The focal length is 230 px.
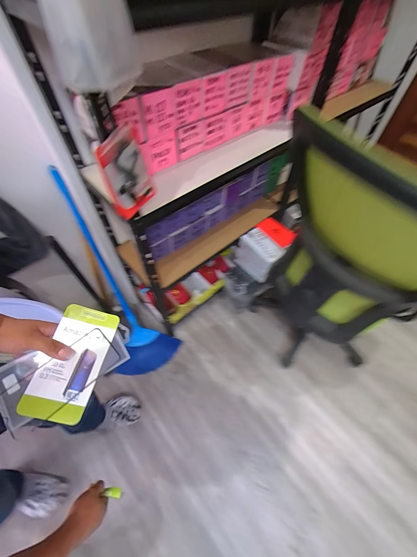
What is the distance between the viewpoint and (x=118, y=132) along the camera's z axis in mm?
399

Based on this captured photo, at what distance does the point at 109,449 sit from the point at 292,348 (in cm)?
96.2

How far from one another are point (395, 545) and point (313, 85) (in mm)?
1691

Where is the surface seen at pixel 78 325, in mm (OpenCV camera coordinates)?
(-214, 78, 383)

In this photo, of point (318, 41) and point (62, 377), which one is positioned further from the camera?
point (318, 41)

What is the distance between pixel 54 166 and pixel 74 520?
35.26 inches

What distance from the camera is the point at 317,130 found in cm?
45.1

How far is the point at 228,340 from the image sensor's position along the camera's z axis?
126.3 cm

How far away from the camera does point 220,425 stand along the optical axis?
104.0 cm

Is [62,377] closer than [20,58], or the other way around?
[62,377]

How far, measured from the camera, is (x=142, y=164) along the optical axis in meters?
0.48

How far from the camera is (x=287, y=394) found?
3.543ft

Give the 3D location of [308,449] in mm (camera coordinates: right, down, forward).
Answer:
(413, 708, 962)

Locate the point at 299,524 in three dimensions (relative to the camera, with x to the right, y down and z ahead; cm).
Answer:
(33.6, 90.8, 86.0)

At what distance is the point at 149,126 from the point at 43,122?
25.6 cm

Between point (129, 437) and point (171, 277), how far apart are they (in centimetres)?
73.1

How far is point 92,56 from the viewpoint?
0.28 m

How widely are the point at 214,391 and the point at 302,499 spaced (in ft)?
1.65

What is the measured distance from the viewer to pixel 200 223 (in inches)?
38.86

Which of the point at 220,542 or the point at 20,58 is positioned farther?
the point at 220,542

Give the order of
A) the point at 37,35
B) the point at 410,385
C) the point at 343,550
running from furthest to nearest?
the point at 410,385 > the point at 343,550 > the point at 37,35

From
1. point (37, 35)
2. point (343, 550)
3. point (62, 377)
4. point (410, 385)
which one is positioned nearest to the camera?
point (62, 377)

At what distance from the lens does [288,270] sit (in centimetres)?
88.3
